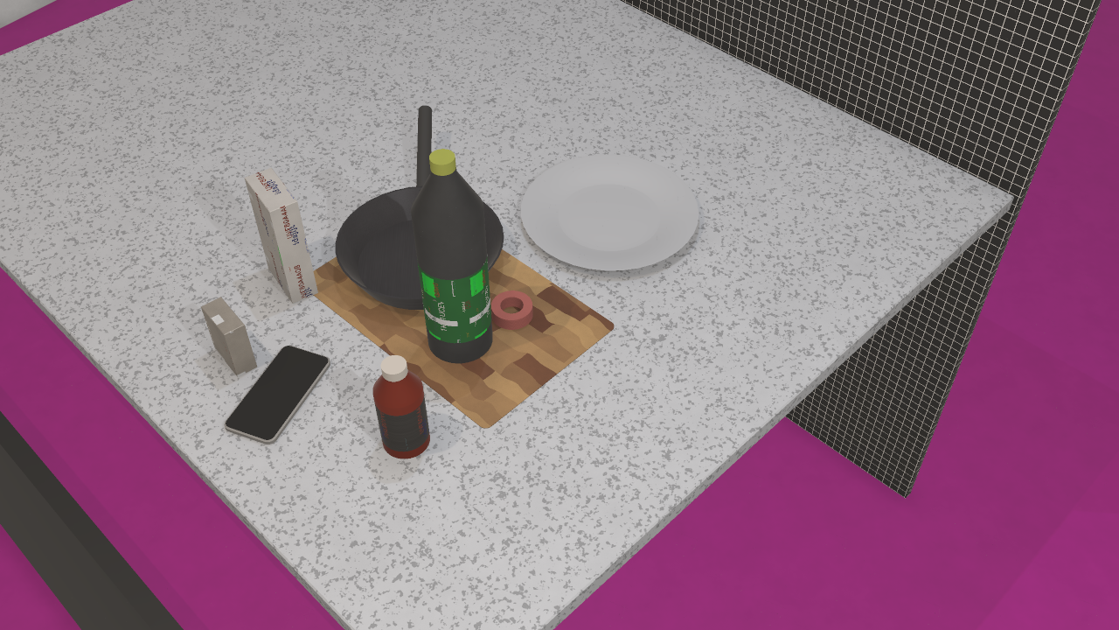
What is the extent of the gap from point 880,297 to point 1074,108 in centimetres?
205.0

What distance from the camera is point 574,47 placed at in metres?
2.00

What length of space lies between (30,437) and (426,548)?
1500 millimetres

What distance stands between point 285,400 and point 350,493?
172mm

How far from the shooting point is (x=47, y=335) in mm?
2610

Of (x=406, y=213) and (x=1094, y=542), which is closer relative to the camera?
(x=406, y=213)

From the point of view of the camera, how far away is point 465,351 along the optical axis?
1.46 meters

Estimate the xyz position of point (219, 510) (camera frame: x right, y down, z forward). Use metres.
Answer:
(-0.697, 0.401, 2.267)

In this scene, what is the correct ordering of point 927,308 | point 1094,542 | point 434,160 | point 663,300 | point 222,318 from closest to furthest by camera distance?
1. point 434,160
2. point 222,318
3. point 663,300
4. point 927,308
5. point 1094,542

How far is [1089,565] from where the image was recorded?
216.9 cm

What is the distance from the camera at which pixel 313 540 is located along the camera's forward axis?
1285 millimetres

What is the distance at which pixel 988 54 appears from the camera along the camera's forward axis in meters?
1.61

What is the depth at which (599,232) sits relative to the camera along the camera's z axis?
1649 mm

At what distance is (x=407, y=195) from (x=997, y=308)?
5.366 ft

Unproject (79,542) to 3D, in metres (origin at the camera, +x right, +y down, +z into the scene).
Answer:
(-0.449, 0.213, 1.036)

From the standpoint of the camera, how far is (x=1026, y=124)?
1628 millimetres

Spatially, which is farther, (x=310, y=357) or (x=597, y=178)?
(x=597, y=178)

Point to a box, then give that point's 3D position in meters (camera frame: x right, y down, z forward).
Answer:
[281,234], at (-0.368, -0.106, 1.464)

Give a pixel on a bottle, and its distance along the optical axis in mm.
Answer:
[452, 262], 1341 mm
